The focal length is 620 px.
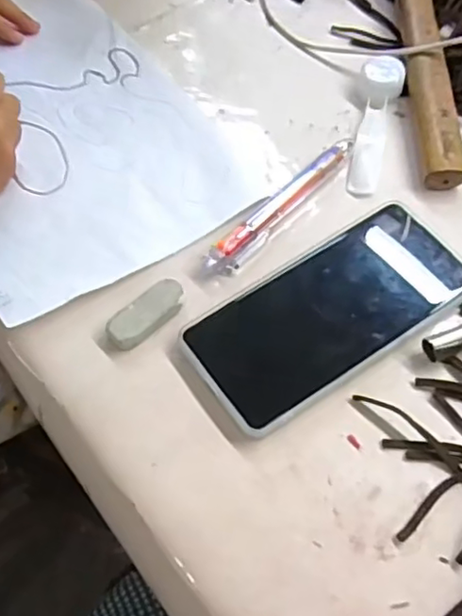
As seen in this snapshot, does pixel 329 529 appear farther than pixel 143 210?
No

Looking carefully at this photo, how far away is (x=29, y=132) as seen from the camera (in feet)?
1.394

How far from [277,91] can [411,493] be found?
29.2cm

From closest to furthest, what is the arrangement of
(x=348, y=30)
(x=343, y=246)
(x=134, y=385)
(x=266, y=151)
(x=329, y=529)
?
(x=329, y=529), (x=134, y=385), (x=343, y=246), (x=266, y=151), (x=348, y=30)

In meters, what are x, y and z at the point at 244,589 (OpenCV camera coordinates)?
(0.006, 0.134, 0.286)

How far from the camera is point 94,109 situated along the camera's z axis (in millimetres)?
442

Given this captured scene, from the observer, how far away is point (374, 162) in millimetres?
417

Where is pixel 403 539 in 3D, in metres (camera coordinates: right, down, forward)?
(0.084, 0.114, 0.301)

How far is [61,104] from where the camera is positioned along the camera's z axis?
1.452ft

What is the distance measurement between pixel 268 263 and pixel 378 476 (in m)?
0.138

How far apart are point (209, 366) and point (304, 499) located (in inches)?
3.36

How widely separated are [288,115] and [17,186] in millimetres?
192

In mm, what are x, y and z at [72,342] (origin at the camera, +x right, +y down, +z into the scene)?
(-91, 20, 348)

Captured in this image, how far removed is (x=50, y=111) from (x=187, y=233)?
5.61 inches

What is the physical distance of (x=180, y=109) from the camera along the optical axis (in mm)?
443

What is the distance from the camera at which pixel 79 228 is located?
386mm

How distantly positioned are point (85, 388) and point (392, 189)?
232 millimetres

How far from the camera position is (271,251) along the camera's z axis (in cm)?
38.0

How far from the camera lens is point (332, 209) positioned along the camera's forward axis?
40.1 centimetres

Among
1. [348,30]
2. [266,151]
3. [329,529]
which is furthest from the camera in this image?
[348,30]

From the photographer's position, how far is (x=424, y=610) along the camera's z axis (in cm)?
28.5

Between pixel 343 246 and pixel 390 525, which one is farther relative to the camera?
pixel 343 246

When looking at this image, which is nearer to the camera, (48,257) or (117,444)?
(117,444)
